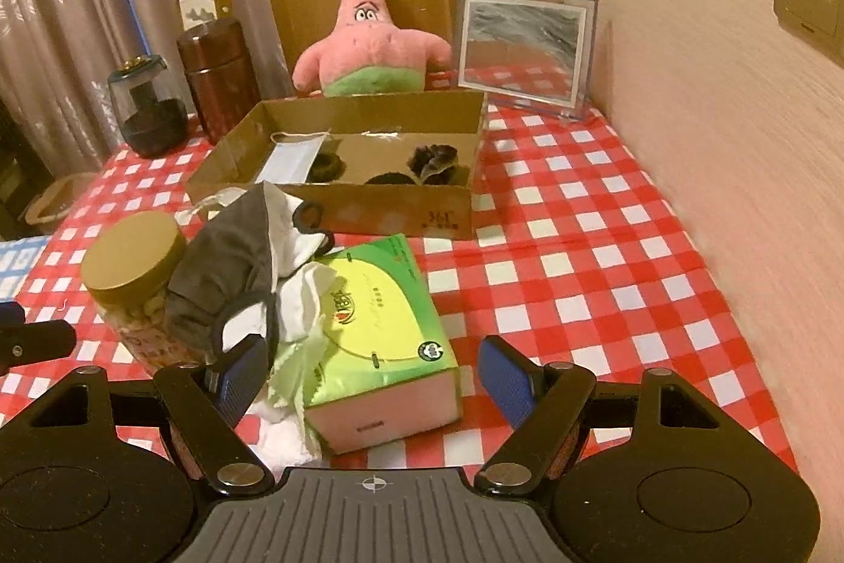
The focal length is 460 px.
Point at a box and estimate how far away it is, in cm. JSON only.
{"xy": [386, 380], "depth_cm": 25.1}
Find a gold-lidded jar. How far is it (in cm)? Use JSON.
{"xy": [125, 270], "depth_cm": 29.7}
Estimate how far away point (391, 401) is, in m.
0.262
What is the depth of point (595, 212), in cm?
44.0
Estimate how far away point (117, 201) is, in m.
0.634
